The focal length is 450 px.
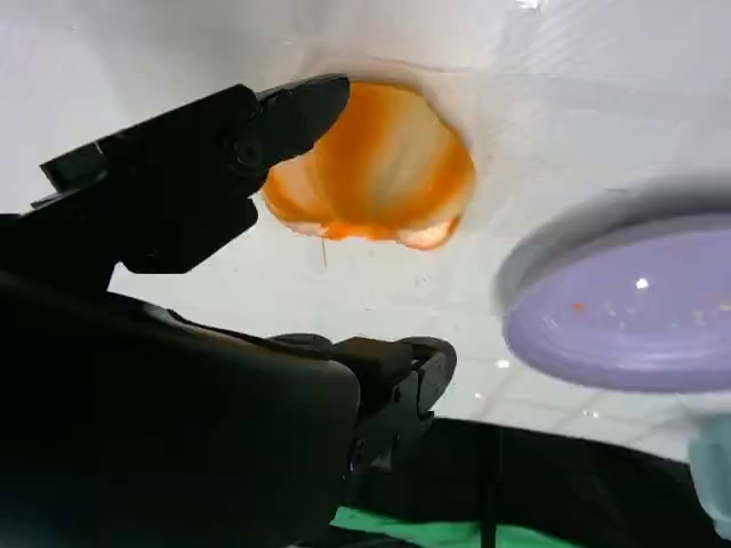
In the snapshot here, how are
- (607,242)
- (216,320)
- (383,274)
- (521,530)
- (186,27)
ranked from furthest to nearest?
(521,530) → (216,320) → (383,274) → (607,242) → (186,27)

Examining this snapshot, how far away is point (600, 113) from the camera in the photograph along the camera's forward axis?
0.190m

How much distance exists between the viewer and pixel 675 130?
191 mm

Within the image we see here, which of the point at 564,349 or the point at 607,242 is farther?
the point at 564,349

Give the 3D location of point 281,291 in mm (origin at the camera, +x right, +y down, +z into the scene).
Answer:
(-65, 10, 344)

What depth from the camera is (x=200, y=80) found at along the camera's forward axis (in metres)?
0.202

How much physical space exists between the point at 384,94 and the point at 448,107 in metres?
0.032

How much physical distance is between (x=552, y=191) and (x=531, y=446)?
1.942 ft

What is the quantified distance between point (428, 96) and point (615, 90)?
0.248 ft

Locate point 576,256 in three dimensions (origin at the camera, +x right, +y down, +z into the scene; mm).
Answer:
(109, -12, 231)

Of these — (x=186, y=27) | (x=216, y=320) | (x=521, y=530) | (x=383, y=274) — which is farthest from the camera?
(x=521, y=530)

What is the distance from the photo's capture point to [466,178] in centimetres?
21.1

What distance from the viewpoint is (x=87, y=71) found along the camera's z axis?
0.673ft

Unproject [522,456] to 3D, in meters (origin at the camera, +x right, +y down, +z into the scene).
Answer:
(0.245, 0.279, 0.697)

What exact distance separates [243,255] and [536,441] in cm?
59.6

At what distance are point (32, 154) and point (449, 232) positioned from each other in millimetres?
240

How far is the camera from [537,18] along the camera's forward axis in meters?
0.164

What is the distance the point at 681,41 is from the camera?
16.3cm

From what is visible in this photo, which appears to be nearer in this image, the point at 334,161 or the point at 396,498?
the point at 334,161

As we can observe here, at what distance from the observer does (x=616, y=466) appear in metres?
0.715

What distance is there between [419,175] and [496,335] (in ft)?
0.633

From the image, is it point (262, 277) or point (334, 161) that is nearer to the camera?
point (334, 161)

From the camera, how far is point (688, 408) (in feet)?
1.374
